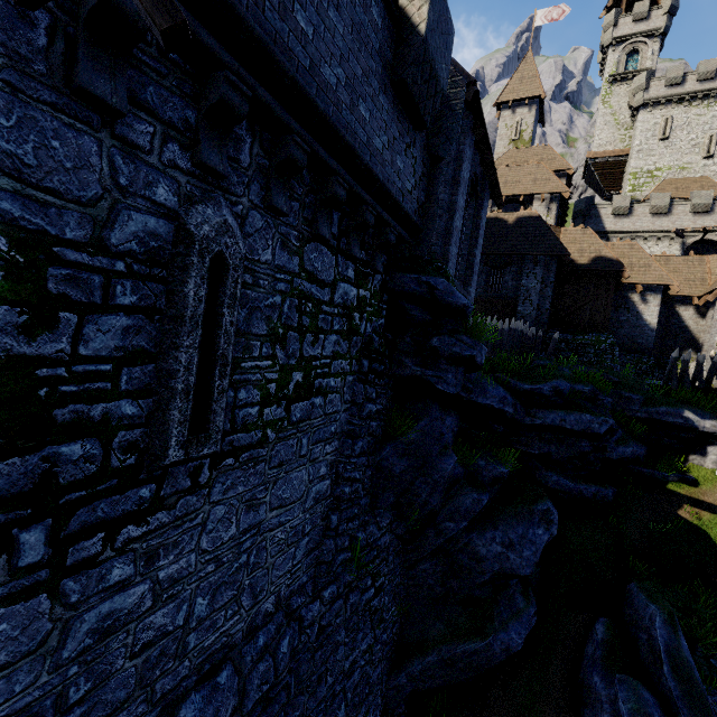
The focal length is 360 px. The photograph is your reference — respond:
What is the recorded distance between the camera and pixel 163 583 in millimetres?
3840

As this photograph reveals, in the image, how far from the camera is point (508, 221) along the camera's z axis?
2173cm

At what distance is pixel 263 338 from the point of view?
4676 millimetres

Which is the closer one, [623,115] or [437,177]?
[437,177]

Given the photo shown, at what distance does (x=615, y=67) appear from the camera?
42.3m

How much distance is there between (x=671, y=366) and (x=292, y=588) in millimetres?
19329

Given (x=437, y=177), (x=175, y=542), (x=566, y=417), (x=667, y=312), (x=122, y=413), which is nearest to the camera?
(x=122, y=413)

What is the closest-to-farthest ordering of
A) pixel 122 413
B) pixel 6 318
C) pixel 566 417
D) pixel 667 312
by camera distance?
1. pixel 6 318
2. pixel 122 413
3. pixel 566 417
4. pixel 667 312

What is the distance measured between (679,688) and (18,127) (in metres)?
14.3

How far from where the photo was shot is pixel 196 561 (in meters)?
4.21

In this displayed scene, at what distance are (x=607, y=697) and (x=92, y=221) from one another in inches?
517

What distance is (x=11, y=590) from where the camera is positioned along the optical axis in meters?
2.68

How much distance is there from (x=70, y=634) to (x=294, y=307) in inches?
159

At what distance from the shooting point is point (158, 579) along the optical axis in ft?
12.4

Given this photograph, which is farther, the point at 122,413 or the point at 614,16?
the point at 614,16

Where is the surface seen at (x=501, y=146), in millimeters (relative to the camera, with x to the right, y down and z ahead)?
(12912, -19191, 32406)

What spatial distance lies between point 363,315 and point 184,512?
4.50 m

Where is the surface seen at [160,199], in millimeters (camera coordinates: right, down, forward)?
(-1788, -1434, 3242)

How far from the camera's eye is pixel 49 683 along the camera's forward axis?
300 centimetres

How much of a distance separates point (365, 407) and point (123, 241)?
5.25 meters

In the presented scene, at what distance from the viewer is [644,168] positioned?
3894 cm

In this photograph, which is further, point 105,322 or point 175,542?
point 175,542

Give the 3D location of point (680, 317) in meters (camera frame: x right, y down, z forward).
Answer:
(21.58, -2.74, 24.02)
